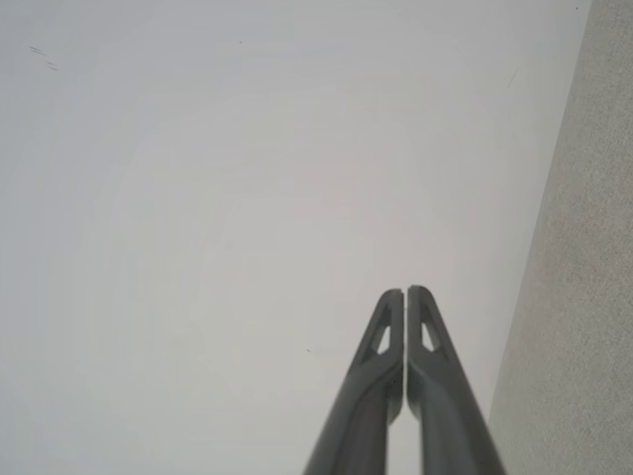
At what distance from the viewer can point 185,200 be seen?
0.601m

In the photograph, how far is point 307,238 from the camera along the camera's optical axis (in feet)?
1.956

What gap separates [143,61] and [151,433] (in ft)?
2.126

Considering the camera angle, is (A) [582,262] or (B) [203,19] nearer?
(A) [582,262]

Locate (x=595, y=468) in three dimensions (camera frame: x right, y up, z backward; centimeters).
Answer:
(18.0, -15.3, -23.5)

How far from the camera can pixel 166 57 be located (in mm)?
520

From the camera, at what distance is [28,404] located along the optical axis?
80.2cm

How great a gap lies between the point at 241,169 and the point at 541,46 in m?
0.416

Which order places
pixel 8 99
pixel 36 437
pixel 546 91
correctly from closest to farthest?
pixel 546 91 < pixel 8 99 < pixel 36 437

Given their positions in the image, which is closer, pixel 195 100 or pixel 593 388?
pixel 593 388

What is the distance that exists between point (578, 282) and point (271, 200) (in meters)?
0.409

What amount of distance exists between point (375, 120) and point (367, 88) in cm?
4.0

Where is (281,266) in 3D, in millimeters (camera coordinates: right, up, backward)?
(-49, -43, -622)

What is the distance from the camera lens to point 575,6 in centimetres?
43.1

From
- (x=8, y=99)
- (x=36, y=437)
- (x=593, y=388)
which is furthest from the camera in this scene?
(x=36, y=437)

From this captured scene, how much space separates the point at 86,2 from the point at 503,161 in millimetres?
539

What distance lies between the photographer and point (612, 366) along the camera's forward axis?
0.220 meters

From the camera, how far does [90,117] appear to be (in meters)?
0.566

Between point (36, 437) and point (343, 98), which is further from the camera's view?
point (36, 437)

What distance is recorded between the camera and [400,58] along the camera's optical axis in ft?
1.581

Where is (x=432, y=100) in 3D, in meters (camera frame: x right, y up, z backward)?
(0.146, 0.175, -0.496)

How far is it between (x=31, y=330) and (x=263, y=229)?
1.393ft

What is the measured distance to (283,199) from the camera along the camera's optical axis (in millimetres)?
577
